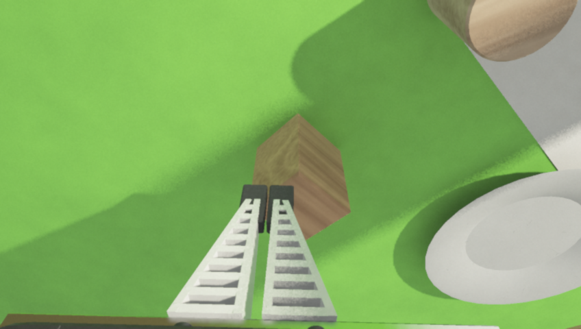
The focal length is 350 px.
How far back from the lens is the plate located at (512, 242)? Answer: Approximately 25.4 cm
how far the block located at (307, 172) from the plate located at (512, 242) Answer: Approximately 18.8 cm
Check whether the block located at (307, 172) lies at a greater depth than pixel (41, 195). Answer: No
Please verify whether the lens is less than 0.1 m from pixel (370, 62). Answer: No
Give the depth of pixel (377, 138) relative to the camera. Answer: Approximately 20.4 cm
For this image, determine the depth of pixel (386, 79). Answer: Approximately 18.1 cm
